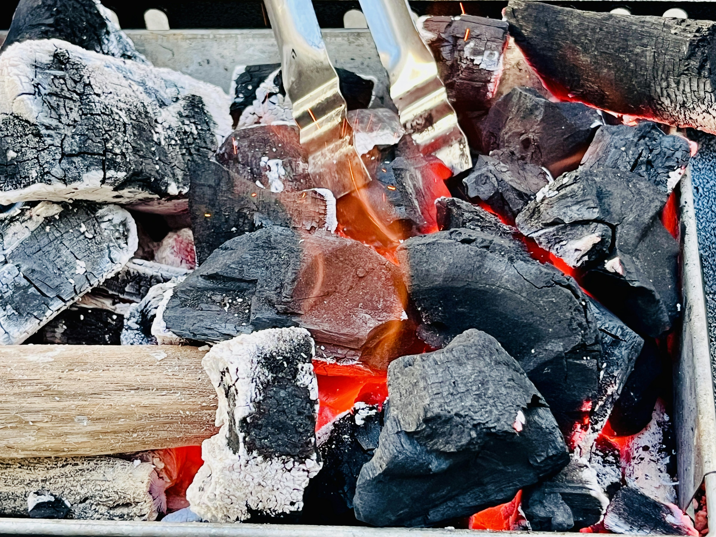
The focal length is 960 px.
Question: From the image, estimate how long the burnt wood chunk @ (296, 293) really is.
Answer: 0.11 m

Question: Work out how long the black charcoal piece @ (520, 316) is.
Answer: 0.12 m

